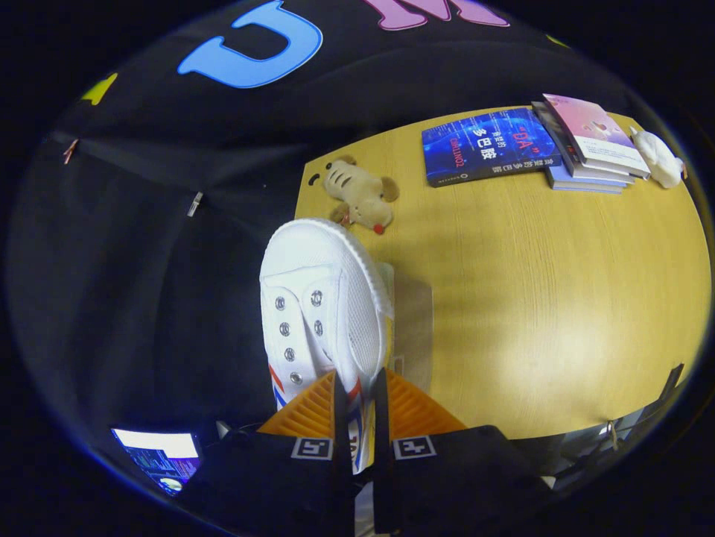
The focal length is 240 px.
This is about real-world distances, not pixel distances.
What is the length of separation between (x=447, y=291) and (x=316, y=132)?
0.706 meters

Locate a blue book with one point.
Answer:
(487, 145)

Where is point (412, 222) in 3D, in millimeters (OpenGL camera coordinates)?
(112, 109, -488)

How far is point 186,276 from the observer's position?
816mm

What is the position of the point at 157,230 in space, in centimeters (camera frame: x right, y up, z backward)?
(-80.9, 18.9, -73.3)

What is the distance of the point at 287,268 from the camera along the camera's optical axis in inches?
6.01

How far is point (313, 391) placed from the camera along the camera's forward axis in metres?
0.109

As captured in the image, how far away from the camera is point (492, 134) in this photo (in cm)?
35.3

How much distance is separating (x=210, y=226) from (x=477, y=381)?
3.662ft

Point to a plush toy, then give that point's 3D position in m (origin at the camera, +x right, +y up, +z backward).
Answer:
(360, 195), at (0.007, 0.180, -0.506)

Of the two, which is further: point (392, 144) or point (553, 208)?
point (392, 144)

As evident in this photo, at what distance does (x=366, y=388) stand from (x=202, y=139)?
99.3cm

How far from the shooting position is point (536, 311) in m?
0.303

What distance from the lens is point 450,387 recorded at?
1.145 feet

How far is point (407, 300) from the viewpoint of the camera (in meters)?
0.309

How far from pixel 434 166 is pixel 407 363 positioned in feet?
1.361

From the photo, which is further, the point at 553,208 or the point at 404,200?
the point at 404,200

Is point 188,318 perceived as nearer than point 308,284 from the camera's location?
No

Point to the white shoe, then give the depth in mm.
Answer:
(319,305), 135 mm

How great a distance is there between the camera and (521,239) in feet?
1.126
